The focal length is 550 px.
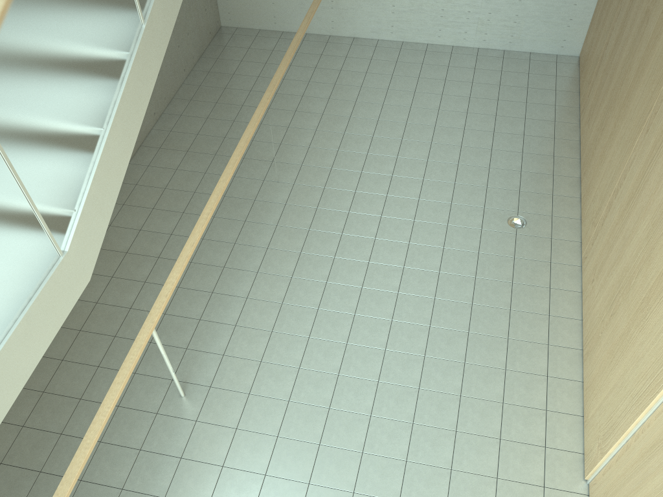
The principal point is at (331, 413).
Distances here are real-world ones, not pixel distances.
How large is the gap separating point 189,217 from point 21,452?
2756 millimetres

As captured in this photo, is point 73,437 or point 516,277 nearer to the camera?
point 73,437

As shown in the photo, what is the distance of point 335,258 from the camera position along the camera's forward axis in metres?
5.08

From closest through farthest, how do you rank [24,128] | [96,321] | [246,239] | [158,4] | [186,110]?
[24,128] → [158,4] → [96,321] → [246,239] → [186,110]

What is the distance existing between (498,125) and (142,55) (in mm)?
4331

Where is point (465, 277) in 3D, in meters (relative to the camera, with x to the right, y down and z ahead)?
(1.20, -1.21, 4.91)

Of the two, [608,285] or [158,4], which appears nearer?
[158,4]

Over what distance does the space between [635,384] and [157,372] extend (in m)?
3.42

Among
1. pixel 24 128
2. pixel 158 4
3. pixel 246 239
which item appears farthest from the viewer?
pixel 246 239

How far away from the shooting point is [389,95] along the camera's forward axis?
649cm

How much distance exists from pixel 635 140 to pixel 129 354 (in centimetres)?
395

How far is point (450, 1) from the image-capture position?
21.9 ft

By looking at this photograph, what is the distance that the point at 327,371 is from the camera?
4.41 m

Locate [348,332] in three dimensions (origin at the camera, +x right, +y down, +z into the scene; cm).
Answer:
(14, -68, 462)

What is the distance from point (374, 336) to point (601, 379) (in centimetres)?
175

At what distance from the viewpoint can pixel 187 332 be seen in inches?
183

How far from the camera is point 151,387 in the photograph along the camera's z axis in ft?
14.3

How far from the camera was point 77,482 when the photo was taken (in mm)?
3953

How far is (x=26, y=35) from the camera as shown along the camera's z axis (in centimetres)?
234

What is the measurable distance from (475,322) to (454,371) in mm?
552

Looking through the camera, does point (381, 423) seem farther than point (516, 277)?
No

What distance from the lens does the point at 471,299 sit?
4772mm

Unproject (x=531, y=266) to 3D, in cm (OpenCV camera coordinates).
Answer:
(181, -132, 496)
